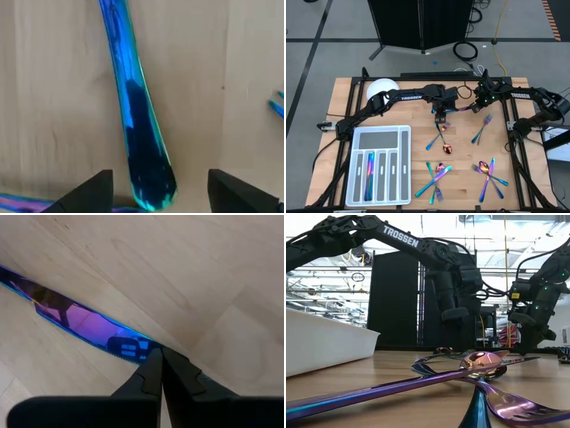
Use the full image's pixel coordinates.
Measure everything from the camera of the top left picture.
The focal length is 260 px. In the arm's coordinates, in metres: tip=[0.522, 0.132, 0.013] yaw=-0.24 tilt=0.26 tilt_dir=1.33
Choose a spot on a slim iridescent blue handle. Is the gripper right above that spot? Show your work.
Slim iridescent blue handle: at (139, 129)
Spot straight below the gripper: (165, 180)
Offset right in the image: about -0.012 m
Offset up in the image: about 0.023 m
Image right, in the arm's axes = (cos(yaw), sin(yaw)) = (cos(-0.24), sin(-0.24)) = (0.971, -0.238)
Image up, in the arm's axes = (-sin(yaw), cos(yaw)) = (0.238, 0.971)
Move = offset right * image right + offset up * image up = -0.012 * (0.971, -0.238) + 0.023 * (0.238, 0.971) = (-0.006, 0.025) m
Target = tip + move = (0.522, 0.132) + (-0.006, 0.025) = (0.516, 0.157) m
Length of the move = sqrt((-0.006)^2 + 0.025^2) = 0.026 m
Lined up (within 0.02 m)? 0.026 >= 0.02, so no
